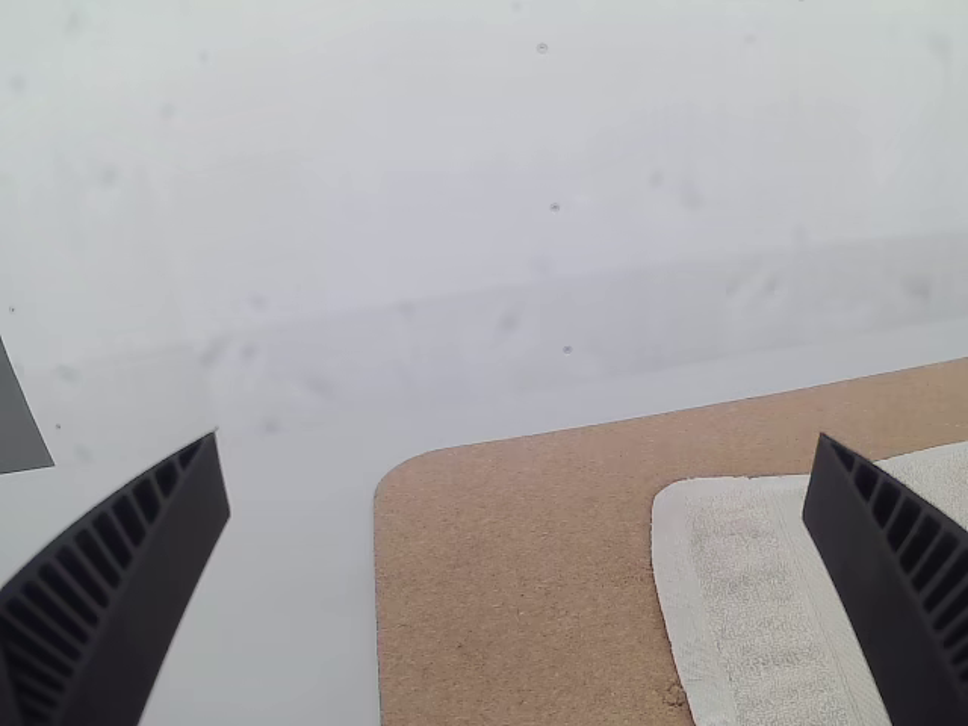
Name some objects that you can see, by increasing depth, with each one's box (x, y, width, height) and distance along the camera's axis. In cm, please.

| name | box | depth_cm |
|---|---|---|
| white towel | [652, 443, 316, 283] | 33.2 |
| dark gray panel | [0, 339, 53, 134] | 78.3 |

